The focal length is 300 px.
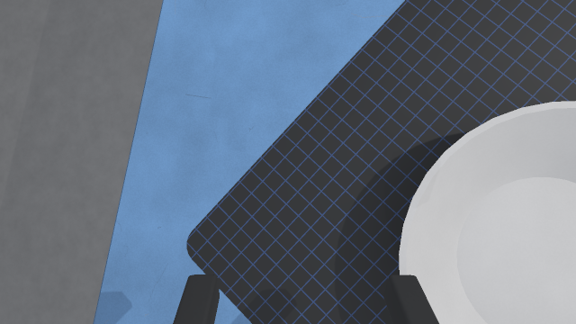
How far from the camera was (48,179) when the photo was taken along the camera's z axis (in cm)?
116.9

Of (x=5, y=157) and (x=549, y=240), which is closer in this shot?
(x=549, y=240)

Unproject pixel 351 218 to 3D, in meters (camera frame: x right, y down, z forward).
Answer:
(0.033, 0.029, 0.158)

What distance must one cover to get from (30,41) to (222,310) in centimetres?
158.1

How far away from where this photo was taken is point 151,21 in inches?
46.15

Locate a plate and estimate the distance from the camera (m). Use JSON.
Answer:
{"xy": [499, 222], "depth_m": 0.146}

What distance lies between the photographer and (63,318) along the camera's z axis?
111.4 cm

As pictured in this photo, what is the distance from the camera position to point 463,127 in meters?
0.15

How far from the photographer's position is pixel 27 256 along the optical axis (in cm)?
115.3

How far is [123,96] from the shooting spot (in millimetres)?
1160

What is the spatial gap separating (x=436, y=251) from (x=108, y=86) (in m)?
1.33

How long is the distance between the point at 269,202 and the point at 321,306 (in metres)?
0.06

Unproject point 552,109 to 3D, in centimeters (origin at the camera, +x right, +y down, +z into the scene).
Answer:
(11.3, -2.2, 12.9)

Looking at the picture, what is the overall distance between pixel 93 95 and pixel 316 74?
4.228 ft

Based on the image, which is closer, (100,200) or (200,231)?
(200,231)

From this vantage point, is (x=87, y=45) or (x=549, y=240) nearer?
(x=549, y=240)

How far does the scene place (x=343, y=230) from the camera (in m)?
0.16

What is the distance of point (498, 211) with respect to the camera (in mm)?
146
